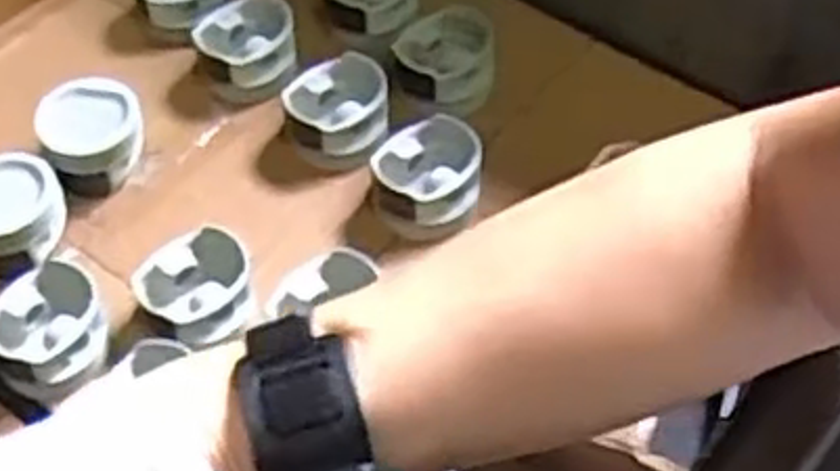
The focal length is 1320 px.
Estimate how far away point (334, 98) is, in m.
0.954
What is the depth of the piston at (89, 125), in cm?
97.2
